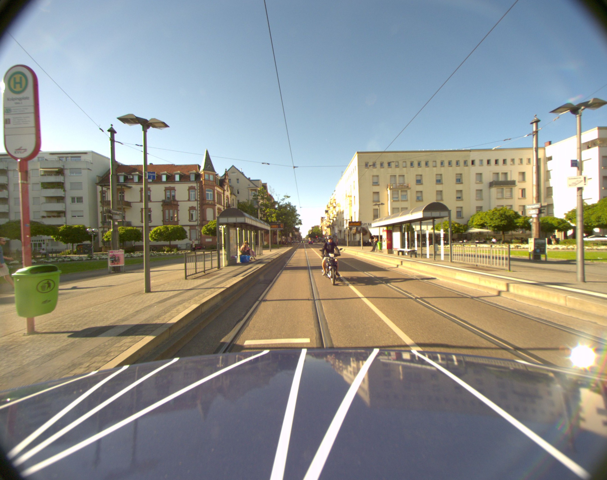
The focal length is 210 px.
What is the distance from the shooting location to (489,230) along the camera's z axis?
34.3 metres

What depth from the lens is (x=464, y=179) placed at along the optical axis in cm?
4161

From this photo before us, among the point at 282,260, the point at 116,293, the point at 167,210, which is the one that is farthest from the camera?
the point at 167,210

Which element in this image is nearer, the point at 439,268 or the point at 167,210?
the point at 439,268

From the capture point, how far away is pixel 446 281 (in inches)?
292

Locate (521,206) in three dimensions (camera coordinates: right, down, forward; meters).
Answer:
(42.64, -7.02, 41.97)

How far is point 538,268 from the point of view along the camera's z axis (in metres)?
9.71

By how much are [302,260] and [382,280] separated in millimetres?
9052

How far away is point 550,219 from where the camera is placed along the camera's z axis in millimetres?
35130

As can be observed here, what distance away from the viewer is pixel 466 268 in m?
9.20

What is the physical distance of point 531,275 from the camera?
7.68 meters

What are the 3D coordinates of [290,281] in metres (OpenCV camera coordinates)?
(-0.59, 1.60, 8.78)

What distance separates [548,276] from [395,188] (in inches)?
1428

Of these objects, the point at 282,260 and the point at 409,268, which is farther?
the point at 282,260

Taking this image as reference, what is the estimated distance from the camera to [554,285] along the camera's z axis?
578 cm

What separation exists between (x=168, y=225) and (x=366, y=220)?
3543 cm

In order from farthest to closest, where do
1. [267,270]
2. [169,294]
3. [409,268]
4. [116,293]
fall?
[267,270]
[409,268]
[116,293]
[169,294]

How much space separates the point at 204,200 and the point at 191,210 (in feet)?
11.9

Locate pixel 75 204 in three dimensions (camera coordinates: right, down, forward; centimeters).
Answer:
(-4538, -745, 4222)

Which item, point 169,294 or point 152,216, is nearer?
point 169,294

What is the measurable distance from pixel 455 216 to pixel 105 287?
166 feet

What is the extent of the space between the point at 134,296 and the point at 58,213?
194 feet

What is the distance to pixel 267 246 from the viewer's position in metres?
42.7
